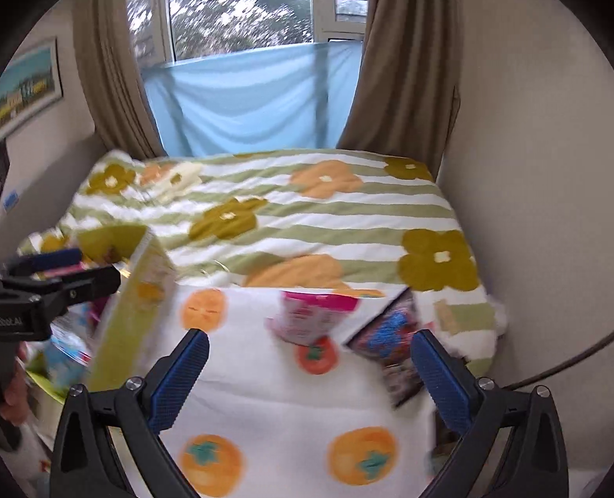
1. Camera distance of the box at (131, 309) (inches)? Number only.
9.7
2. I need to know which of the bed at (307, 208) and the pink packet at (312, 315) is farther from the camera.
bed
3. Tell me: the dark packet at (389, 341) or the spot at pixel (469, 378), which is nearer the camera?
spot at pixel (469, 378)
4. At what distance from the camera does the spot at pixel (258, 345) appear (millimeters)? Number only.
305
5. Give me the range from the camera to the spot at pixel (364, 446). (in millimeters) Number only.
203
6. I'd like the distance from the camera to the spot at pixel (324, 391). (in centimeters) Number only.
25.7
